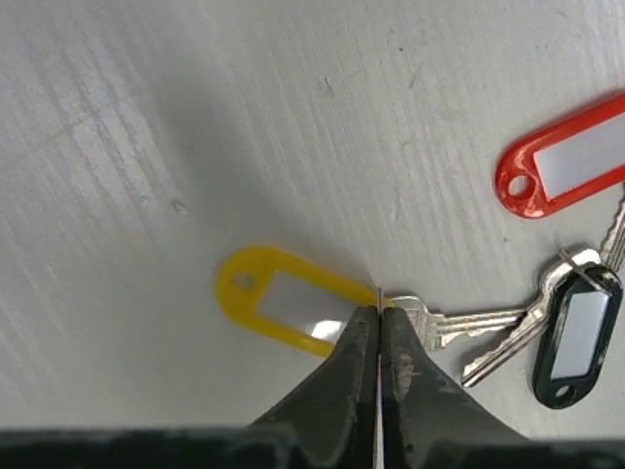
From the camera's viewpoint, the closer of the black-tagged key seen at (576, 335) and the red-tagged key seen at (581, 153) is the red-tagged key.
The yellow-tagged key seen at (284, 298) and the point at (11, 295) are 62 mm apart.
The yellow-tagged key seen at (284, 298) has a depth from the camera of 152 mm.
